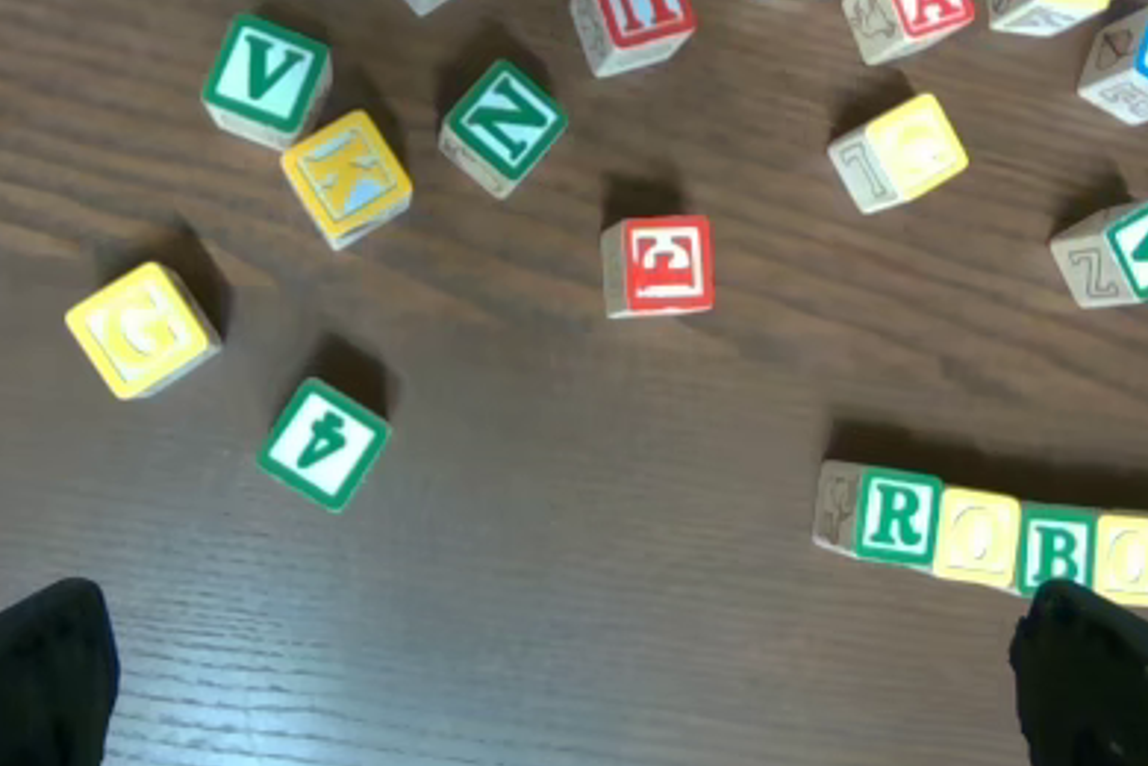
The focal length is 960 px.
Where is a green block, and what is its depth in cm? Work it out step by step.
Position in the image: (331, 434)
Edges: (280, 417), (365, 470)
Apparent size = √((365 - 280)² + (470 - 417)²) = 100 px
Real size ≈ 3.0 cm
Depth = focal length · real size / apparent size = 960 · 3.0 / 100 = 28.8 cm
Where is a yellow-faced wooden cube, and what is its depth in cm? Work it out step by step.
Position in the image: (142, 328)
Edges: (110, 282), (174, 378)
Apparent size = √((174 - 110)² + (378 - 282)²) = 115 px
Real size ≈ 3.3 cm
Depth = focal length · real size / apparent size = 960 · 3.3 / 115 = 27.5 cm
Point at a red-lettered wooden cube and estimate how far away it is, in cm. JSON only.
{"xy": [631, 13], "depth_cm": 31.4}
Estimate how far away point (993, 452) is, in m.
0.36
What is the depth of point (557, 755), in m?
0.32
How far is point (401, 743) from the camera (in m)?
0.31
